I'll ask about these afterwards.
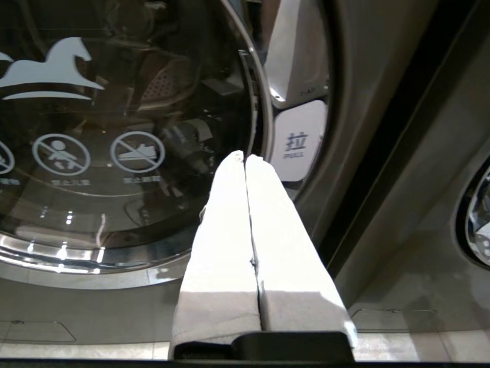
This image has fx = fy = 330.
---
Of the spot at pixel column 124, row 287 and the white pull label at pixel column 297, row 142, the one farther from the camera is the spot at pixel column 124, row 287.
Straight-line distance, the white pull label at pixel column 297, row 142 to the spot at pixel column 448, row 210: 24.0 centimetres.
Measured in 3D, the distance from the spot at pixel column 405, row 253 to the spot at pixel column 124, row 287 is 42.3 centimetres.
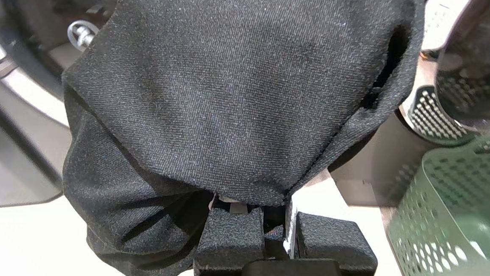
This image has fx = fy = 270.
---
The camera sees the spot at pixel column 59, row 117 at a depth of 52.7 centimetres.
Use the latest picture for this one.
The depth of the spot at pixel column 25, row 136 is 58.7 centimetres.
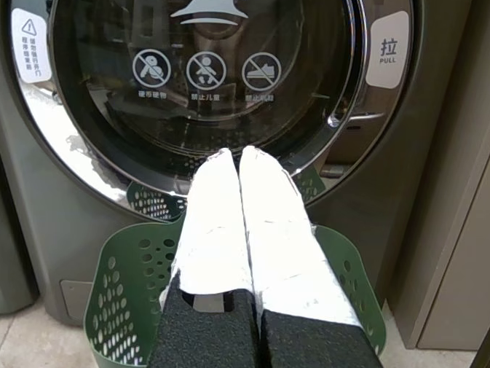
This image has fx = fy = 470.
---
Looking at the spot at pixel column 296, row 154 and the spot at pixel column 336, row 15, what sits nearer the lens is the spot at pixel column 336, row 15.
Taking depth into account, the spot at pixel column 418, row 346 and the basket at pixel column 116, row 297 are 59.7 centimetres apart.
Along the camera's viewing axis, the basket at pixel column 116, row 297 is 72.1 centimetres out.
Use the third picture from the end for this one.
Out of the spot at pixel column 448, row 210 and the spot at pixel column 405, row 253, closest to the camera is the spot at pixel column 448, row 210.
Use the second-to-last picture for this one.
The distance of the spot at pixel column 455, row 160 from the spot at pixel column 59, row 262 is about 101.8 centimetres.
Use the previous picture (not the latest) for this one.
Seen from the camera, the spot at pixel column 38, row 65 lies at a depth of 45.9 centimetres.
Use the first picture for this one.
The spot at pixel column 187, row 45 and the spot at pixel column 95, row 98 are 9.5 centimetres apart.
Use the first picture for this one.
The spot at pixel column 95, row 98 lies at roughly 28.4 centimetres from the camera.
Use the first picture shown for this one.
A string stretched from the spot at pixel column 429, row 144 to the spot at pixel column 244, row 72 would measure 23.4 centimetres.
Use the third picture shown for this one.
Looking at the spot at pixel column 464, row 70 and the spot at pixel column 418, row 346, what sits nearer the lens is the spot at pixel column 464, row 70.
